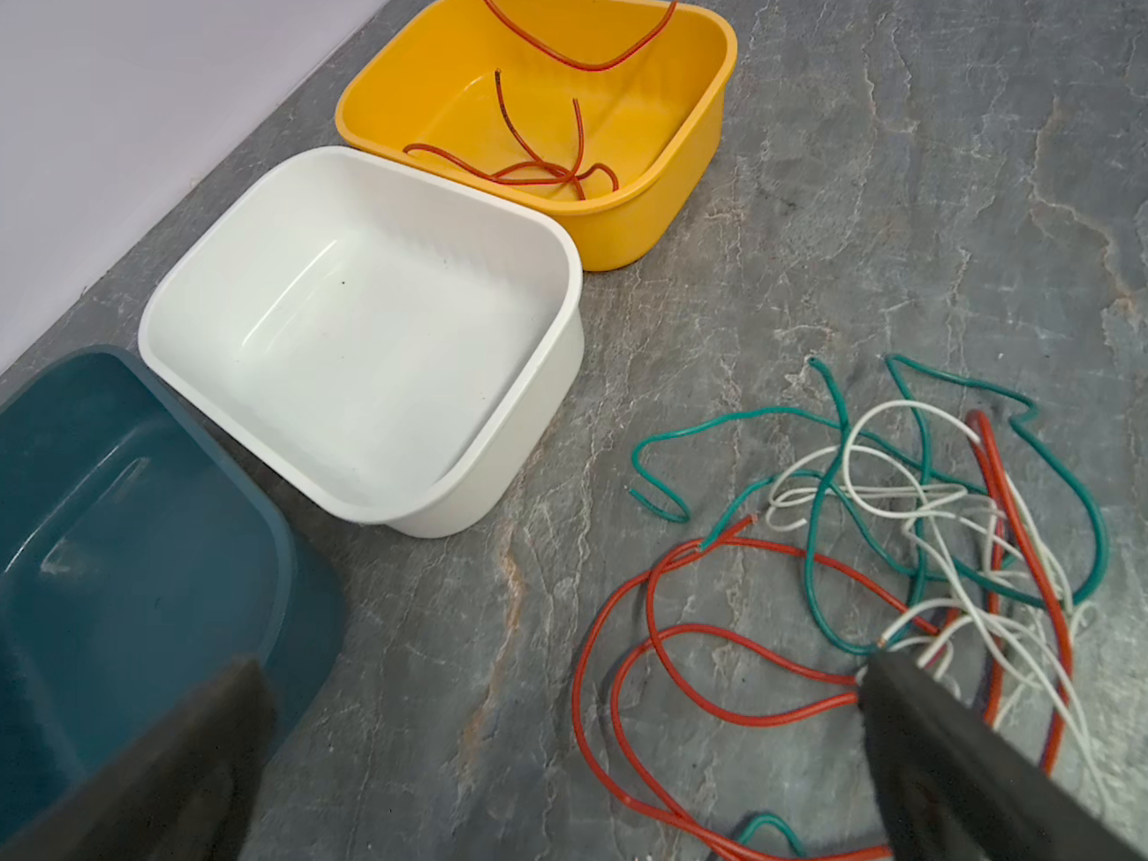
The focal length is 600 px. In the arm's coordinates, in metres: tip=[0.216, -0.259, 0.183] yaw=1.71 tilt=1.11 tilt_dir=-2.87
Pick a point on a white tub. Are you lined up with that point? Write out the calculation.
White tub: pixel (362, 323)
Going straight down, the gripper lands at: (662, 765)
Offset right in the picture ≈ -0.164 m
Offset up in the picture ≈ 0.225 m
Picture right, in the arm's axes = (cos(yaw), sin(yaw)) = (cos(1.71), sin(1.71)) = (-0.139, 0.990)
Picture up, in the arm's axes = (-sin(yaw), cos(yaw)) = (-0.990, -0.139)
Move = offset right × picture right + offset up × picture up = -0.164 × (-0.139, 0.990) + 0.225 × (-0.990, -0.139) = (-0.200, -0.194) m
New position = tip + move = (0.216, -0.259) + (-0.200, -0.194) = (0.016, -0.453) m
Length of the move = √((-0.200)² + (-0.194)²) = 0.279 m
Lined up (within 0.02 m)? 0.279 ≥ 0.02, so no
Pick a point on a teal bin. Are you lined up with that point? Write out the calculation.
Teal bin: pixel (86, 562)
Going straight down, the gripper lands at: (662, 765)
Offset right in the picture ≈ -0.317 m
Offset up in the picture ≈ 0.097 m
Picture right, in the arm's axes = (cos(yaw), sin(yaw)) = (cos(1.71), sin(1.71)) = (-0.139, 0.990)
Picture up, in the arm's axes = (-sin(yaw), cos(yaw)) = (-0.990, -0.139)
Move = offset right × picture right + offset up × picture up = -0.317 × (-0.139, 0.990) + 0.097 × (-0.990, -0.139) = (-0.052, -0.327) m
New position = tip + move = (0.216, -0.259) + (-0.052, -0.327) = (0.164, -0.586) m
Length of the move = √((-0.052)² + (-0.327)²) = 0.331 m
Lined up (within 0.02 m)? 0.331 ≥ 0.02, so no
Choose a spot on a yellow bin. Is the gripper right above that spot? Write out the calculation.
Yellow bin: pixel (421, 94)
Going straight down, the gripper lands at: (662, 765)
Offset right in the picture ≈ -0.132 m
Offset up in the picture ≈ 0.399 m
Picture right, in the arm's axes = (cos(yaw), sin(yaw)) = (cos(1.71), sin(1.71)) = (-0.139, 0.990)
Picture up, in the arm's axes = (-sin(yaw), cos(yaw)) = (-0.990, -0.139)
Move = offset right × picture right + offset up × picture up = -0.132 × (-0.139, 0.990) + 0.399 × (-0.990, -0.139) = (-0.377, -0.186) m
New position = tip + move = (0.216, -0.259) + (-0.377, -0.186) = (-0.161, -0.445) m
Length of the move = √((-0.377)² + (-0.186)²) = 0.420 m
Lined up (within 0.02 m)? 0.420 ≥ 0.02, so no
